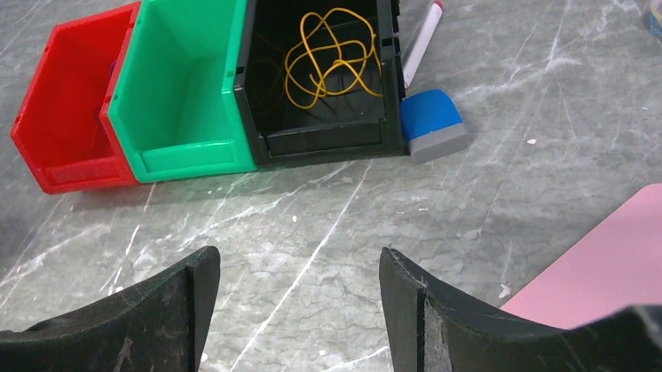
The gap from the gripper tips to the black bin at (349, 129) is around 16.3 centimetres.
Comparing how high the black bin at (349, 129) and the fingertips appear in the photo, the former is higher.
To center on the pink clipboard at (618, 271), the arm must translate right.
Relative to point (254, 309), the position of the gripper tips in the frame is higher.
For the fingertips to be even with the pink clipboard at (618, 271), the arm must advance 4.2 centimetres.
